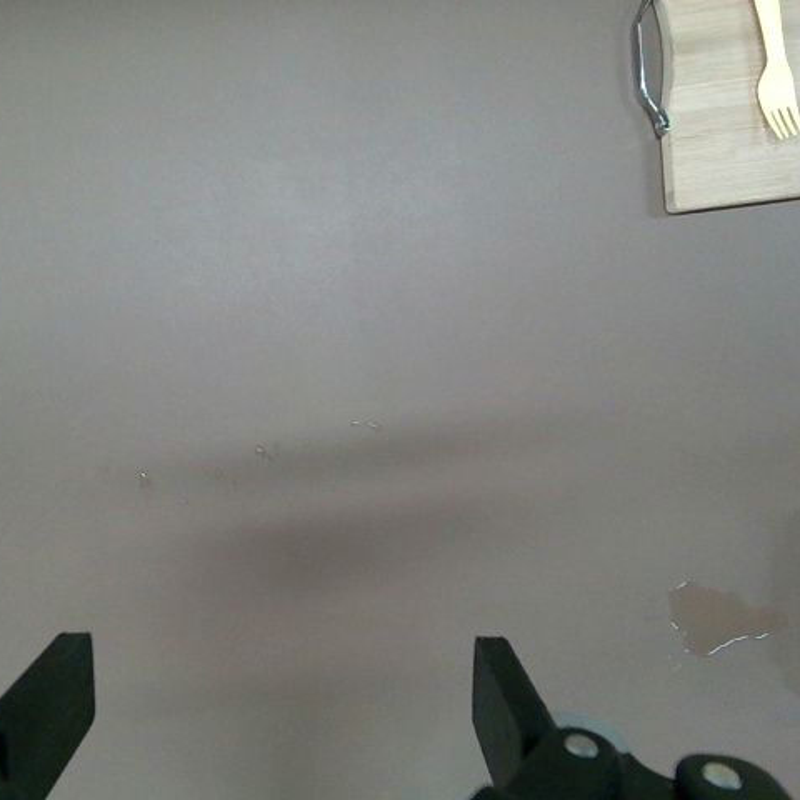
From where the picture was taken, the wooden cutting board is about 0.50 meters away.
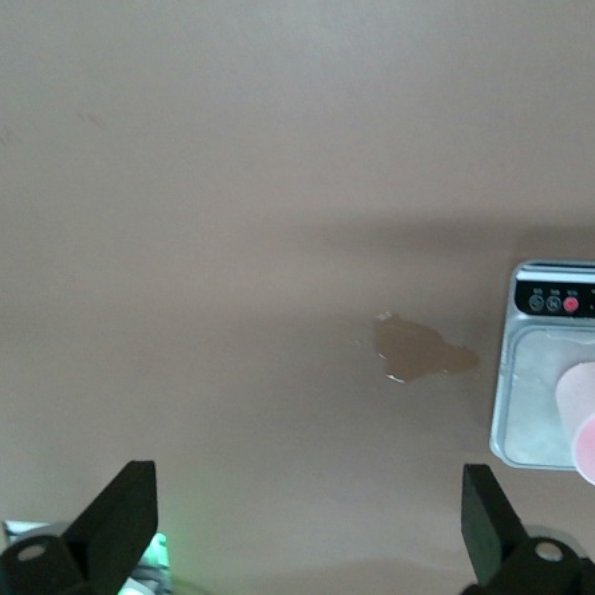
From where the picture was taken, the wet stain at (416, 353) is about 0.49 meters away.
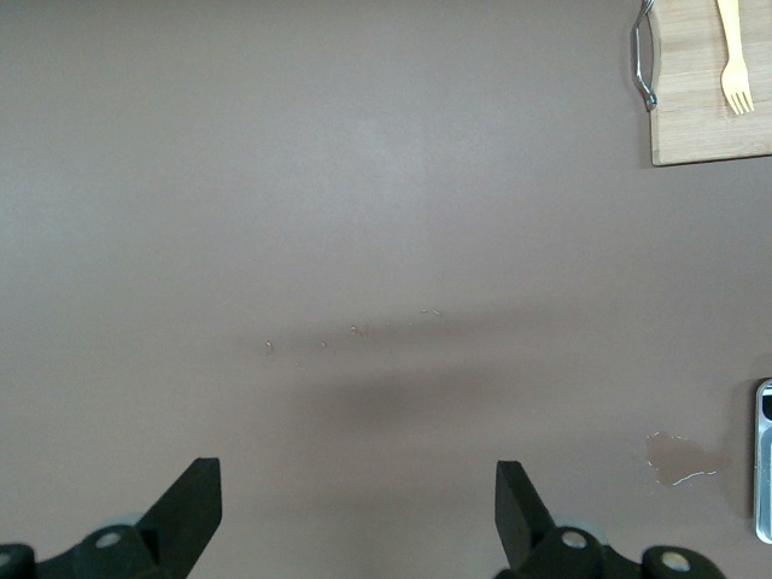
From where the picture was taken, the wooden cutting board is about 0.50 meters away.
